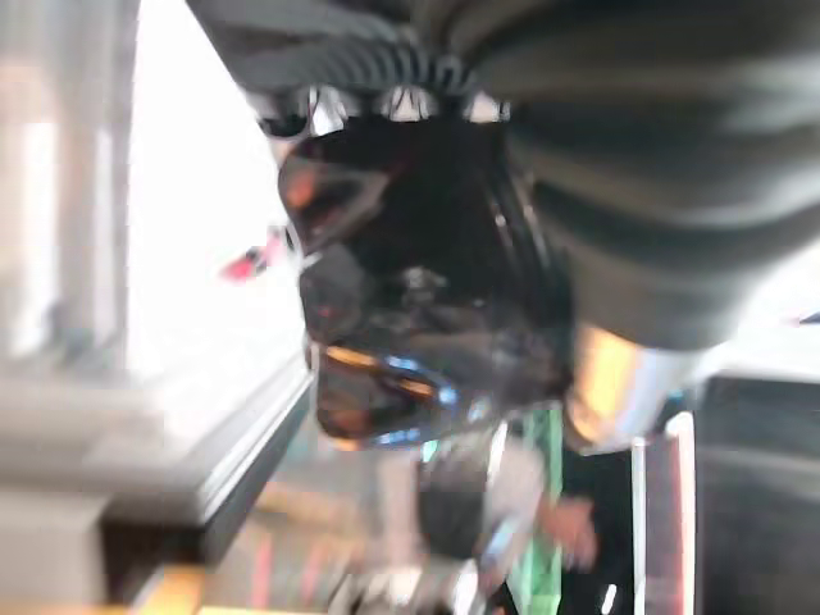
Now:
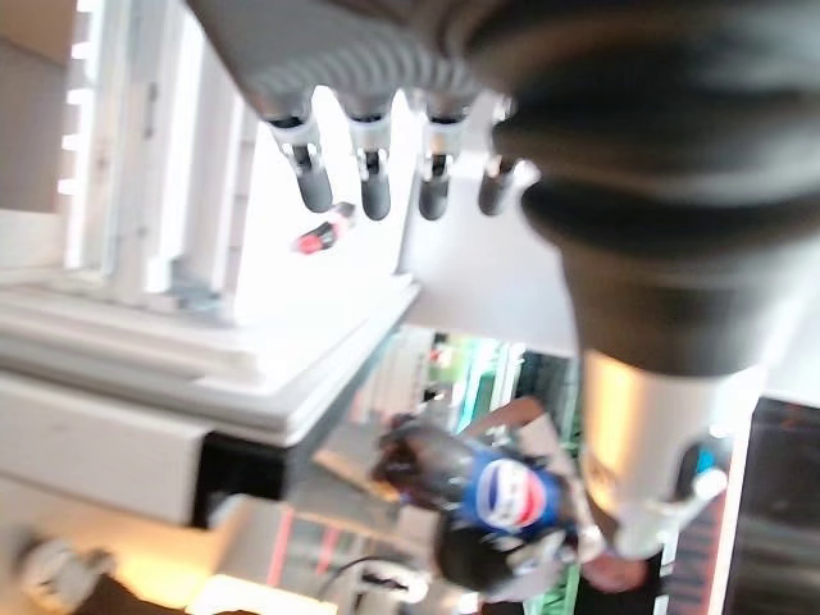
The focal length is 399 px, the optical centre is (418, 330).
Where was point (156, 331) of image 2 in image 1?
[33, 398]
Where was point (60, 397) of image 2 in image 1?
out of view
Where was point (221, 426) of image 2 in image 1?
[118, 507]
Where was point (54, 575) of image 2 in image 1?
out of view
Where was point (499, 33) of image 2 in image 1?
on the gripper
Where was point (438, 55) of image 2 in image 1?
on the gripper
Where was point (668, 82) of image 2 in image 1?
on the gripper
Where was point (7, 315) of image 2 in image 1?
out of view
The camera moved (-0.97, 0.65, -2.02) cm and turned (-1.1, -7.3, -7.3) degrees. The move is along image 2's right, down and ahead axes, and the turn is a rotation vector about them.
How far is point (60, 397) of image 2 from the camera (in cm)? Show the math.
In image 1: out of view, so can't triangulate
Depth by eye ≈ 20.1 cm
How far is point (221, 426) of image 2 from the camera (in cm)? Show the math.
In image 1: (118, 507)
Lens distortion: small
With the camera's turn undone = (118, 507) rotated by (1.1, 7.3, 7.3) degrees = (175, 451)
Shift in x = 175 - 221 = -46 px
Pixels from centre = 175 - 418 = -243 px
Depth = (focal length × move right - pixels from centre × move ahead) / shift = (399 × (-0.97) - (-243) × (-2.02)) / (-46) = (-387.03 - 490.86) / (-46) = -877.89 / (-46) = 19.1 cm
